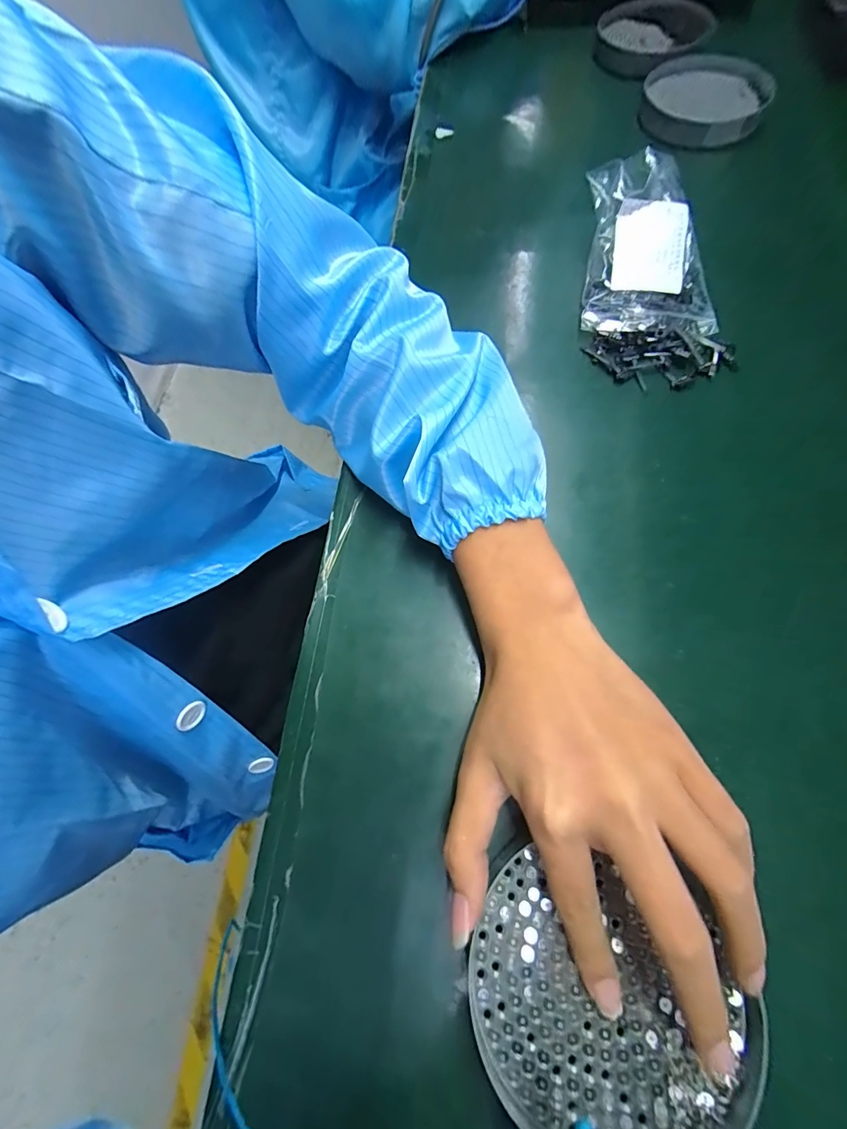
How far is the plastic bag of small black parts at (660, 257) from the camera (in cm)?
31.3
